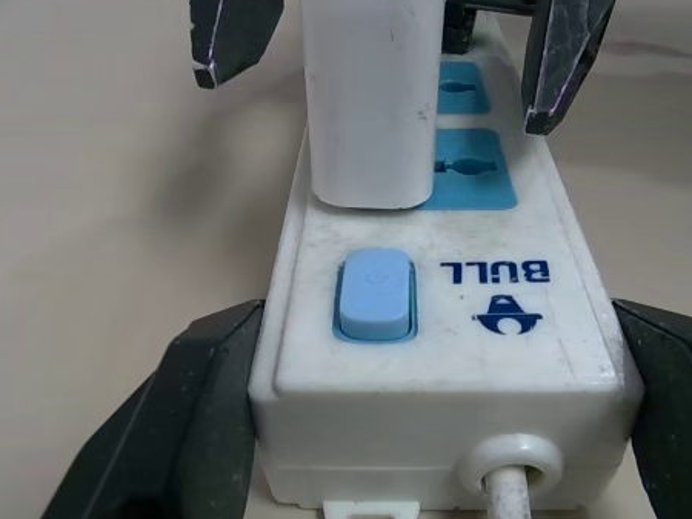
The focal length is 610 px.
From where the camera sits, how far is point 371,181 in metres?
0.114

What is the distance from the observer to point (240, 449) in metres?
0.086

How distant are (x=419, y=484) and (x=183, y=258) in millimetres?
88

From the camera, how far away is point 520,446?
9.0 centimetres

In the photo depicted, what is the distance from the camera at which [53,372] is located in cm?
12.9

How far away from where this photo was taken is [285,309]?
0.102 m

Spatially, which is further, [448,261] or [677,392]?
[448,261]

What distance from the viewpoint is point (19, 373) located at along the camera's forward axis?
12.9cm

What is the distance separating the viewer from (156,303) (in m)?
0.145

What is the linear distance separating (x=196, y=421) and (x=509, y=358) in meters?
0.046

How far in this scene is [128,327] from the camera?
0.456 ft

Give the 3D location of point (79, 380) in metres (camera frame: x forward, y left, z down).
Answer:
(0.127, 0.055, 0.025)

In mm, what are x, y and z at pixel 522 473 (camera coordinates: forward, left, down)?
(92, -27, 33)

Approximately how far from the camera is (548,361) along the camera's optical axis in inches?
3.45

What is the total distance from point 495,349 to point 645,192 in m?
0.115

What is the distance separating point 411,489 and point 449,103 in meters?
0.099

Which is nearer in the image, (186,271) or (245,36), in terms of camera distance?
(245,36)

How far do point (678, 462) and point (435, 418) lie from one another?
33 mm

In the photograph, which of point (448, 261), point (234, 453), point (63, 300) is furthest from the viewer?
point (63, 300)

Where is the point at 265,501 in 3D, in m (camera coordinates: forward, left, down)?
(0.108, 0.014, 0.043)

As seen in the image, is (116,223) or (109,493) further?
(116,223)

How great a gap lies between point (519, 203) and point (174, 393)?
0.078m

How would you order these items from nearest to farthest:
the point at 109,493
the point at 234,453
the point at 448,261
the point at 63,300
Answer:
the point at 109,493
the point at 234,453
the point at 448,261
the point at 63,300
